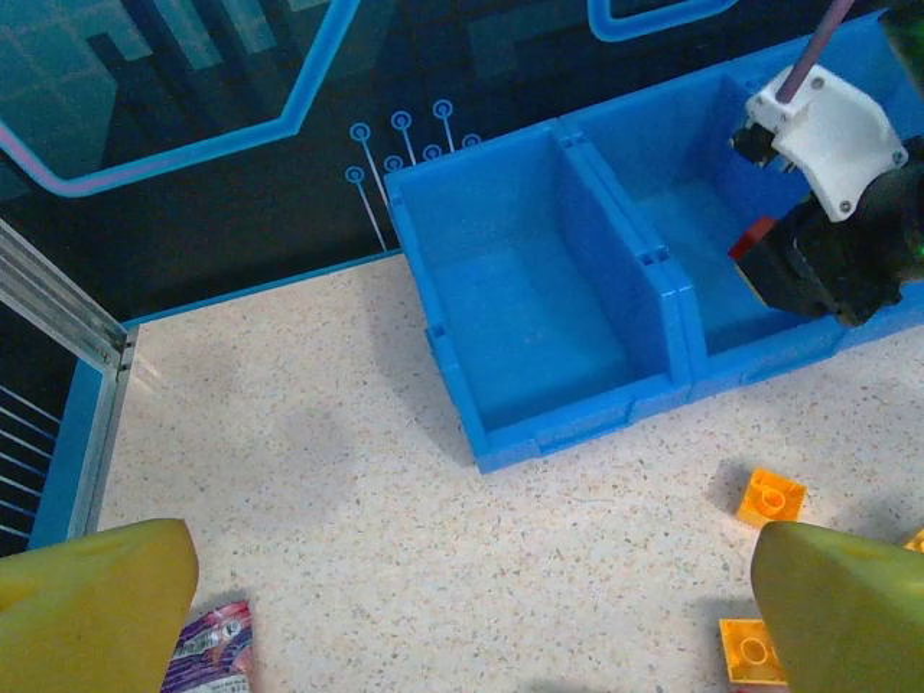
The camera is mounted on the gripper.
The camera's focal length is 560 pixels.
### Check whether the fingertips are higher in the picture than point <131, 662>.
Yes.

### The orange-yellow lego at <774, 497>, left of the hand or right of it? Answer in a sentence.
With the gripper as reference, the orange-yellow lego at <774, 497> sits to the right.

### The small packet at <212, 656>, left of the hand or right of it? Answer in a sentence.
With the gripper as reference, the small packet at <212, 656> sits to the left.

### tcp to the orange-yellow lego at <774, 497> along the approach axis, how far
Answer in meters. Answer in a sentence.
Along the gripper's pointing direction, the orange-yellow lego at <774, 497> lies ahead of the fingertips by 0.209 meters.

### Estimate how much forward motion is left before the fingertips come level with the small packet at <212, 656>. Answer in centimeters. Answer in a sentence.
Moving straight along its axis, the tool tip reaches the level of the small packet at <212, 656> after 15.5 centimeters.

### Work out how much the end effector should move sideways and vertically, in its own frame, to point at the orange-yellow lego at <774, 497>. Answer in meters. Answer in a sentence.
The sideways and vertical offset from the gripper's axis to the orange-yellow lego at <774, 497> is 0.194 meters to the right and 0.175 meters down.

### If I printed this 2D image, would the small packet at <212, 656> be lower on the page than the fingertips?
Yes.

